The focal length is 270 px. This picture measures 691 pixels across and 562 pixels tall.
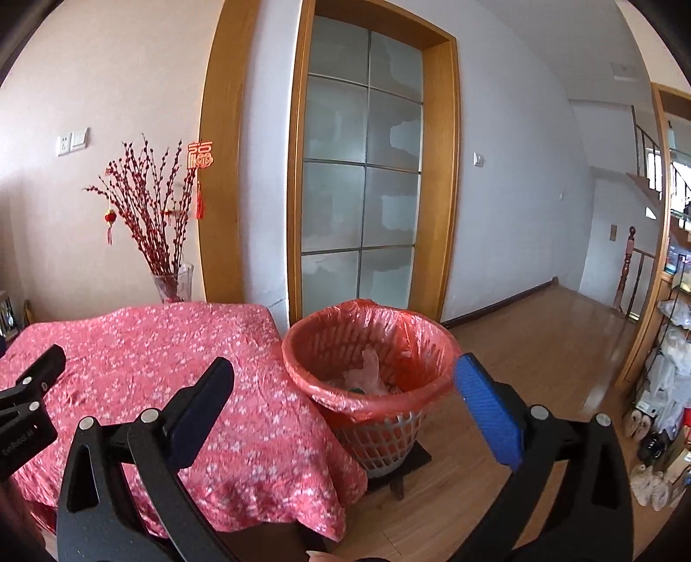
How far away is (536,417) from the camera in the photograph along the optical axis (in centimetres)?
6.1

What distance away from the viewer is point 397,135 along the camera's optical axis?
4.880 ft

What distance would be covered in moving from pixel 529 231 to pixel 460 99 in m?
1.500

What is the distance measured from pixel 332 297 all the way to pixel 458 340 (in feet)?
3.043

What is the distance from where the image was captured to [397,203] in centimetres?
165.0

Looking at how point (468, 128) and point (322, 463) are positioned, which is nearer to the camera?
point (322, 463)

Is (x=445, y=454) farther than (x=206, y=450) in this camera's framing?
Yes

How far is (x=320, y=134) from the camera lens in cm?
127.9

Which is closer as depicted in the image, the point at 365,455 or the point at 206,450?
the point at 206,450

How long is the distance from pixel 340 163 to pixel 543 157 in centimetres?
219.9

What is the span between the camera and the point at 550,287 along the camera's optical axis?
2804 mm

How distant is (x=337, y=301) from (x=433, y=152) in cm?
113.9

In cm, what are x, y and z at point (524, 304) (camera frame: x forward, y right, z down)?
(229.4, 185.3, 23.5)

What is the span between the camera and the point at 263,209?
3.286 ft

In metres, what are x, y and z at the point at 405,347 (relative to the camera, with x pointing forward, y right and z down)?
(0.517, 0.122, 0.134)

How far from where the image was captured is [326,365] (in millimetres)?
517

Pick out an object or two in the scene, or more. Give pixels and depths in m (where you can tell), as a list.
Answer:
- red bag [372, 346]: 0.551 m
- frosted glass door [363, 195]

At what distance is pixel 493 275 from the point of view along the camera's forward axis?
6.427 feet
